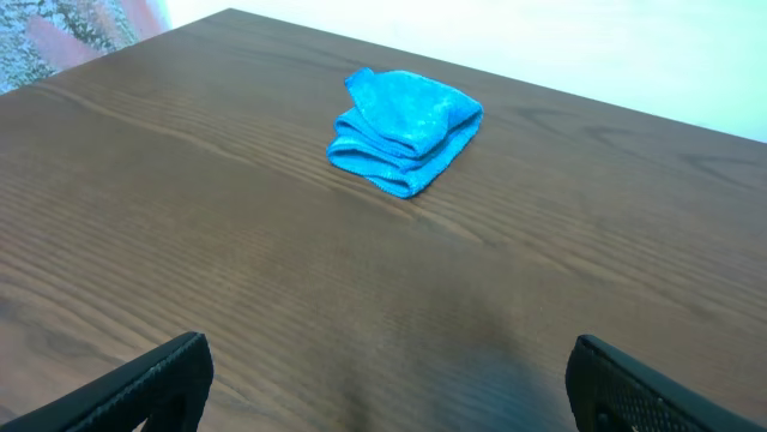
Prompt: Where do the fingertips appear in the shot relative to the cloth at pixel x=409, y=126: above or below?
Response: below

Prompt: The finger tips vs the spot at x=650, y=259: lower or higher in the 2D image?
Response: lower

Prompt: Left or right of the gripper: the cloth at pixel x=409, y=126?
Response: right

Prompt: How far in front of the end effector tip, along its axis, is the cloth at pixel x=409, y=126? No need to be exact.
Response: 30 cm

